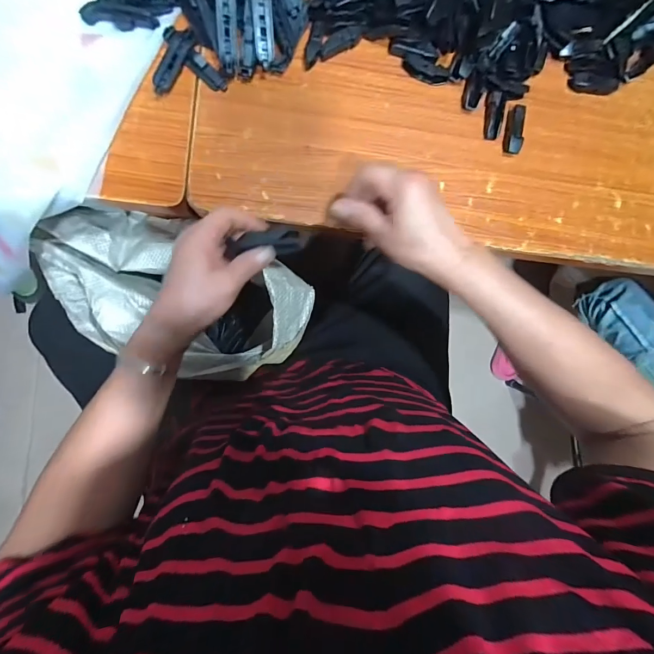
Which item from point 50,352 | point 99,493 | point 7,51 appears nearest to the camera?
point 99,493

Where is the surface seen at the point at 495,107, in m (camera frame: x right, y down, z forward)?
(0.188, -0.245, 0.400)

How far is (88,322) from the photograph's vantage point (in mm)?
491

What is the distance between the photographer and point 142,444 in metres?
0.320

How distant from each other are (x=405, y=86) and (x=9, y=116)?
15.85 inches

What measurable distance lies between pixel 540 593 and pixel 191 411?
1.279 ft

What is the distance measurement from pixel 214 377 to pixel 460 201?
36.6cm

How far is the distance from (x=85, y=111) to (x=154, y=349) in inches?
10.27

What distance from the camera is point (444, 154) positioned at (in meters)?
0.409

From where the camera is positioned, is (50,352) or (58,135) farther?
(50,352)

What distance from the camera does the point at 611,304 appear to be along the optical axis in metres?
0.665

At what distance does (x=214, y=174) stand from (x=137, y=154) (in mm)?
83

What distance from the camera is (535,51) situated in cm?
38.6

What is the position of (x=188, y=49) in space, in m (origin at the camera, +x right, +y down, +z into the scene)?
(-0.143, -0.287, 0.371)

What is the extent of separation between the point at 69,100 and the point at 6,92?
2.10 inches

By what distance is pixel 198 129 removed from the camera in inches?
15.00

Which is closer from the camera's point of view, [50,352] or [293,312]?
[293,312]

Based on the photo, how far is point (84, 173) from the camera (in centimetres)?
36.6

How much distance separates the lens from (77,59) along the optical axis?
35.6 cm

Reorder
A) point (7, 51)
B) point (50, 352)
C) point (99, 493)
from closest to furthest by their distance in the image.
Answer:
point (99, 493) < point (7, 51) < point (50, 352)

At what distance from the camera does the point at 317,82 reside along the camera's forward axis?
0.394m

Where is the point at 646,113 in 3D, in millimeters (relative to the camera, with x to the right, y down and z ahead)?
(377, -253, 423)
